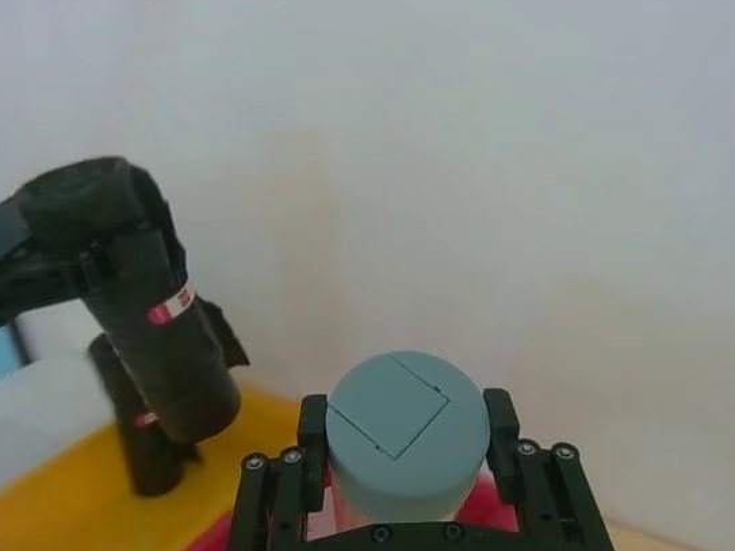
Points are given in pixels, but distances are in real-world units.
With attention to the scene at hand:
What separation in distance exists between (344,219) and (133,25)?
0.244 metres

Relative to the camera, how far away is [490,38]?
0.279m

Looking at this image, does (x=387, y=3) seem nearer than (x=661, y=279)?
No

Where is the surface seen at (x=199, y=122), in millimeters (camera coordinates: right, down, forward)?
(-133, -122, 431)

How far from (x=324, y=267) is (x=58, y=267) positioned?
215 mm

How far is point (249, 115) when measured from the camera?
397mm

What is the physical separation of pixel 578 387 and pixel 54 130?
56.2cm

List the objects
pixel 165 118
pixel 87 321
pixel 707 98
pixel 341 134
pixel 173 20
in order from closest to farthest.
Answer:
pixel 707 98 → pixel 341 134 → pixel 173 20 → pixel 165 118 → pixel 87 321

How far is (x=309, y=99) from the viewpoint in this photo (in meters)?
0.360

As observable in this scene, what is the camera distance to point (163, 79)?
0.439 metres

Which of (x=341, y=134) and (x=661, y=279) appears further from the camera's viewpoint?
(x=341, y=134)

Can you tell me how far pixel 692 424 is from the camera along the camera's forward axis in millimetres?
286

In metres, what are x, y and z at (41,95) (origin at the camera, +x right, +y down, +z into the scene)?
(-0.334, -0.185, 0.559)

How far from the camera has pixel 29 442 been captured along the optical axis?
57.4cm

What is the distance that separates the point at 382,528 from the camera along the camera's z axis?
0.109 metres

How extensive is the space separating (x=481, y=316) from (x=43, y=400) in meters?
0.566

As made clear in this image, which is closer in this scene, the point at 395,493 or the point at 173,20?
the point at 395,493

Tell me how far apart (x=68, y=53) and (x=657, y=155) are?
0.509 metres

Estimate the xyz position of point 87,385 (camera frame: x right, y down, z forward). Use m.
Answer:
(-0.349, 0.137, 0.666)

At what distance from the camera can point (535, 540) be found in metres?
0.104

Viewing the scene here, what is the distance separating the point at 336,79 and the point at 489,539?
0.300 metres

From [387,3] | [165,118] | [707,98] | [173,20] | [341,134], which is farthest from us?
[165,118]

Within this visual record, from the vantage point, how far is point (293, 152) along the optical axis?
385 mm
